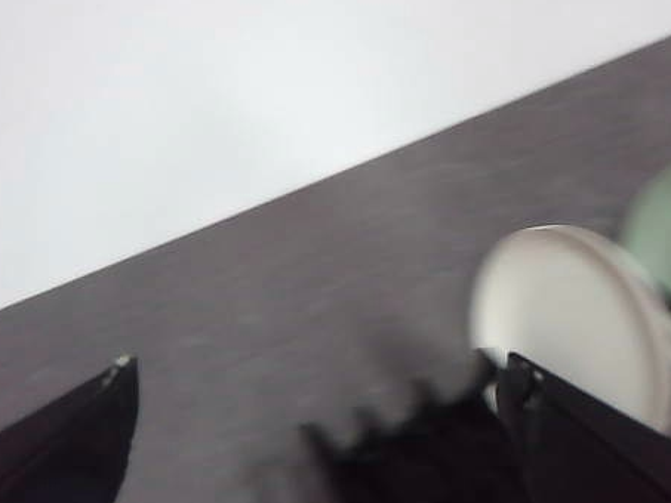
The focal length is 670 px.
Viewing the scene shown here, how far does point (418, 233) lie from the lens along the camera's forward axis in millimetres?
832

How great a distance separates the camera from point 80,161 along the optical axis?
815 millimetres

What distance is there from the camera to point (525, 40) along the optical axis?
920mm

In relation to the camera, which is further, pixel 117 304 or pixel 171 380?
pixel 117 304

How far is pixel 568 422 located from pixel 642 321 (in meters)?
0.418

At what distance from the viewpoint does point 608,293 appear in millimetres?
511

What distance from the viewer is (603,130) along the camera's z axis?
0.891 meters

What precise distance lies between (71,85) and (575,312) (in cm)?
58.9

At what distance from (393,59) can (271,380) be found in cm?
44.2

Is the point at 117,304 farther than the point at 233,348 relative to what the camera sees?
Yes

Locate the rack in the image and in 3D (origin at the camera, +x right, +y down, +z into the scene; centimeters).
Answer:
[430, 477], at (8.1, 19.2, 57.9)

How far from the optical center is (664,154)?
2.724 feet

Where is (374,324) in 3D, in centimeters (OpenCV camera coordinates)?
(4.2, 8.1, 73.9)

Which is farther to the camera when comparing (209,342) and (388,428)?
(209,342)

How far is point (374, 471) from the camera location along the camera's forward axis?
23.08 inches

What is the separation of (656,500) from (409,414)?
574 mm

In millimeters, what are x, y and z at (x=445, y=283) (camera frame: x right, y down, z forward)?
(123, 36, 760)

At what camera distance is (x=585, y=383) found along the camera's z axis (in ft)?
1.772
